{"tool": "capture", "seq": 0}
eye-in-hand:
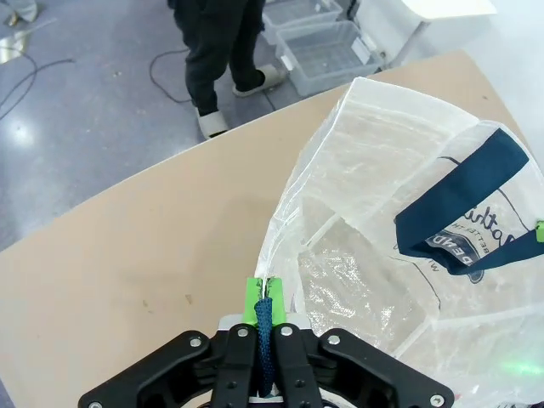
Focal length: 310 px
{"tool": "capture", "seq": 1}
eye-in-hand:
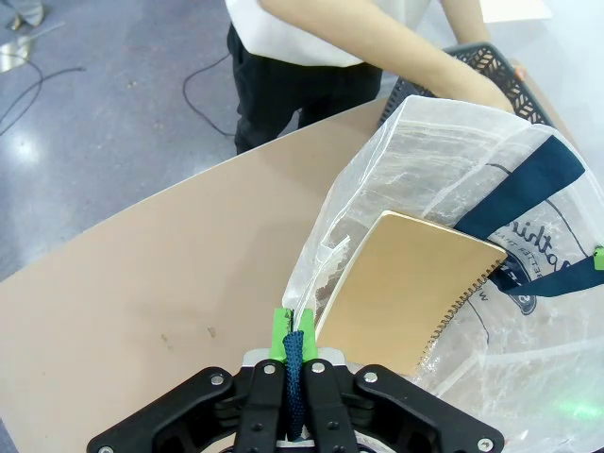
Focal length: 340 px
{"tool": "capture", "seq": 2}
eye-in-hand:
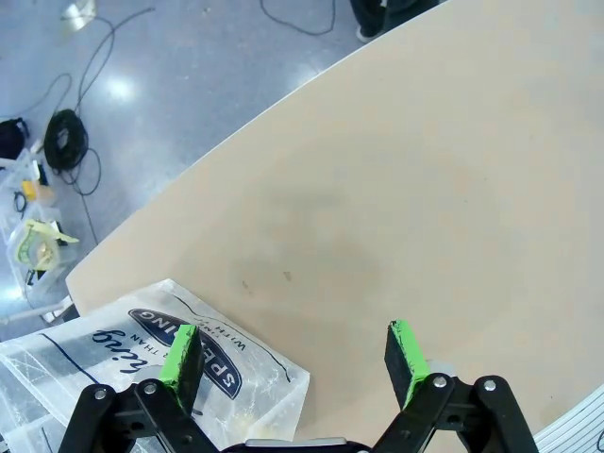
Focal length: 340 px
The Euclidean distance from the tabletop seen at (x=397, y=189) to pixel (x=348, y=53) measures 42.7 inches.
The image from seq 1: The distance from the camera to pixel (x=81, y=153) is 51.9 inches.
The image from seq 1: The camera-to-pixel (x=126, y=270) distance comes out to 15.5 inches.
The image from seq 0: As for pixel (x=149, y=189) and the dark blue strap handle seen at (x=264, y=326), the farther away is pixel (x=149, y=189).
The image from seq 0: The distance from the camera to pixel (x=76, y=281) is 14.5 inches.
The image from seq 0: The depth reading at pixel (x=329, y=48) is 63.0 inches.
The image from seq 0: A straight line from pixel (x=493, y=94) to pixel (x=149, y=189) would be 31.4 inches long.
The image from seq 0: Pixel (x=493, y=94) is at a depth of 23.0 inches.
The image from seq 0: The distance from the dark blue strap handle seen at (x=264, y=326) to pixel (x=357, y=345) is 1.5 inches.
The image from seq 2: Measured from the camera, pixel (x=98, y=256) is 19.3 inches away.
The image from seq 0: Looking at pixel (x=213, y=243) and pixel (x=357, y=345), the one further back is pixel (x=213, y=243).
